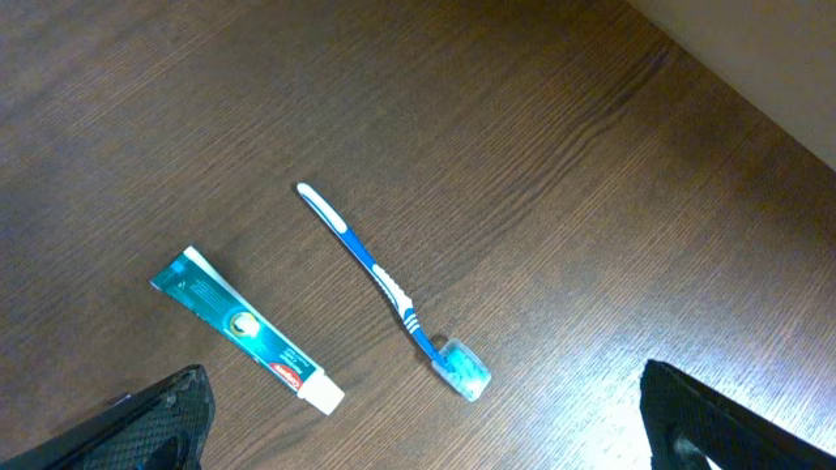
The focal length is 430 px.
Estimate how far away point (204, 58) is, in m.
0.334
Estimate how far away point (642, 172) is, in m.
0.330
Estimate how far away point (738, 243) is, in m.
0.319
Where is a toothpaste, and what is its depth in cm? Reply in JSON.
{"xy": [190, 280], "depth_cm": 27.9}
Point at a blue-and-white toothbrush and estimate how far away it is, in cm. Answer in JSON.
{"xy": [457, 364], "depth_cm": 27.3}
